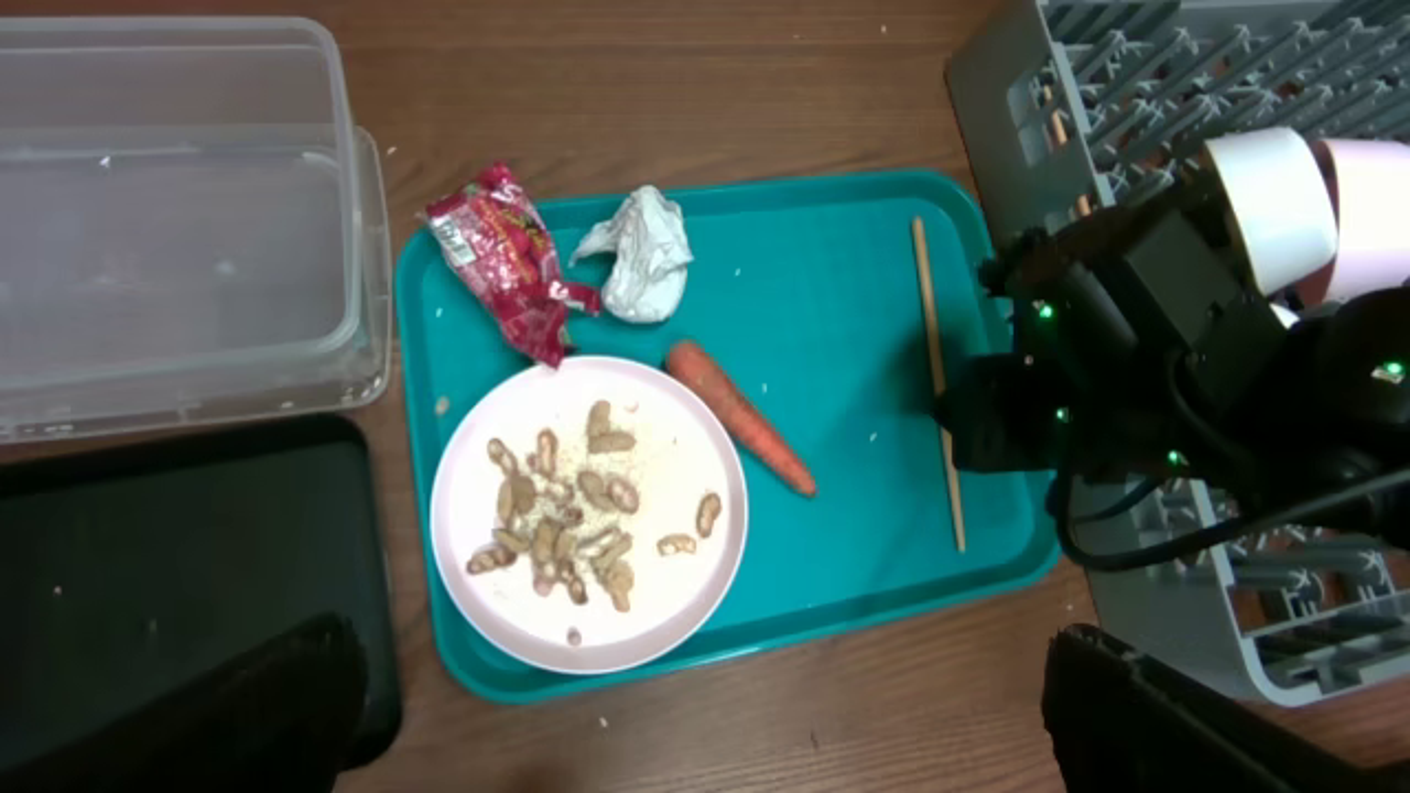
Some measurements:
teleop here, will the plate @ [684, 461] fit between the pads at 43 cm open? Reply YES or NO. YES.
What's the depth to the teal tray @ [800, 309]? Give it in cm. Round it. I'd say 50 cm.
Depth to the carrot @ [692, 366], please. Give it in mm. Close to 448 mm.
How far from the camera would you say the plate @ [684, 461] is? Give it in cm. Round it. Approximately 45 cm.
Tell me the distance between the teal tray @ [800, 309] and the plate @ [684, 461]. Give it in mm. The distance is about 137 mm.
